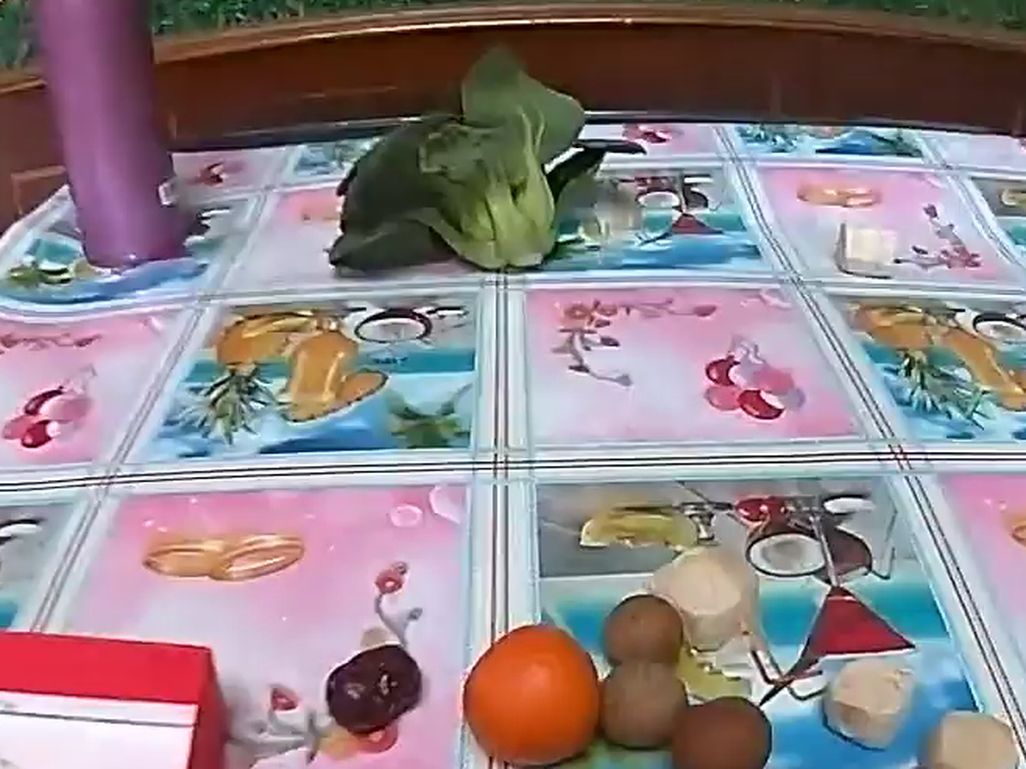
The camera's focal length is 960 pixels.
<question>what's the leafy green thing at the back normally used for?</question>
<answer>cooking and eating</answer>
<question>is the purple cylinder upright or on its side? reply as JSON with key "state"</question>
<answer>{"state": "upright"}</answer>
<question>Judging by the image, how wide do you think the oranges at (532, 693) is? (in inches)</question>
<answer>1.3 in</answer>
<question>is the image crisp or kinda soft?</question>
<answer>soft, a bit blurry</answer>
